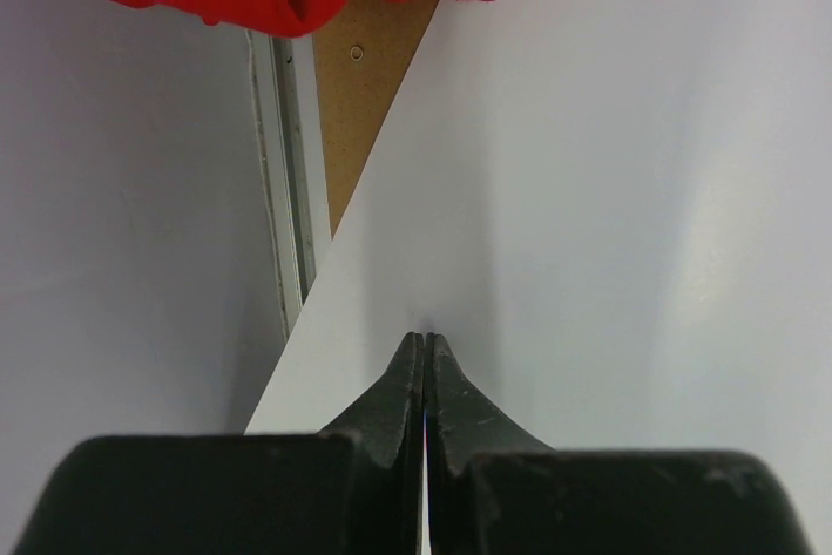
(1) Fingertips to the sheet seen at column 650, row 235, what's the distance?
[a] 0.137 meters
[b] 0.033 meters
[c] 0.278 meters
[d] 0.068 meters
Solution: [d]
